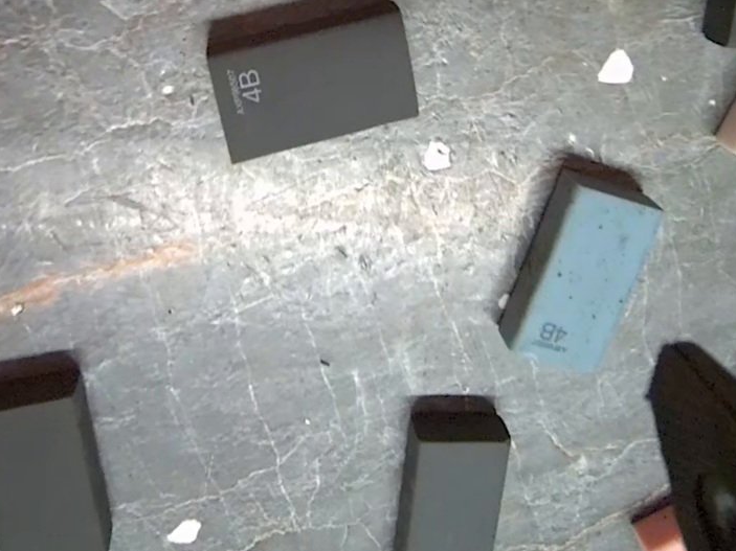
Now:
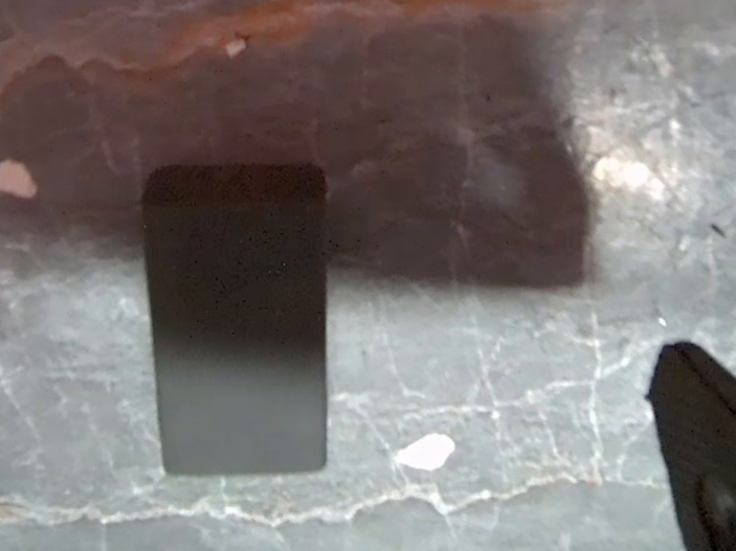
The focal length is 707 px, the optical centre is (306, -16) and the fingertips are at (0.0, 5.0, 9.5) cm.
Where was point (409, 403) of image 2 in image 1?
[166, 501]
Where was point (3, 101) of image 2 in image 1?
out of view
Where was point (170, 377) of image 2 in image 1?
[0, 517]
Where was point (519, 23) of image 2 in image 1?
[178, 269]
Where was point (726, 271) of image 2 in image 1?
[336, 385]
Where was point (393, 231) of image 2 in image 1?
[132, 398]
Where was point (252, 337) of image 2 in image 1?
[46, 482]
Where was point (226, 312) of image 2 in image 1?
[28, 470]
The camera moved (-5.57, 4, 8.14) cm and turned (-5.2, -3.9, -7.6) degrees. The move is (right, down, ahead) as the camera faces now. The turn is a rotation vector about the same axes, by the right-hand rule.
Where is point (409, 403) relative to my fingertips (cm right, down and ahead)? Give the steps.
Match in image 1: (166, 501)
Lens distortion: small
Without the rotation = (166, 501) rotated by (5.2, 3.9, 7.6) degrees = (164, 385)
Disparity in x = 164 - 409 = -245 px
Pixels from centre = 164 - 306 = -142 px
Depth = (focal length * move right - pixels from centre * move ahead) / disparity = (707 * (-5.57) - (-142) * 8.14) / (-245) = (-3937.99 - (-1155.88)) / (-245) = -2782.11 / (-245) = 11.4 cm
Right of the camera: about 1.7 cm
Down from the camera: about 6.4 cm
From the fingertips = (right, down, depth) - fingertips = (1.7, 6.4, 11.4) - (0.0, 5.0, 9.5) = (1.7, 1.4, 1.9) cm
Between the fingers? no
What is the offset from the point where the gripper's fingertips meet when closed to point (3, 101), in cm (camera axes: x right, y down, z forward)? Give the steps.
Match in image 1: out of view, so can't triangulate
Estimated depth: about 9.9 cm
Right of the camera = (x - centre x) * depth / focal length = (3 - 306) * 9.9 / 707 = -4.2 cm
Down from the camera = (y - centre y) * depth / focal length = (101 - (-16)) * 9.9 / 707 = 1.6 cm
From the fingertips = (right, down, depth) - fingertips = (-4.2, 1.6, 9.9) - (0.0, 5.0, 9.5) = (-4.2, -3.4, 0.4) cm
Between the fingers? no
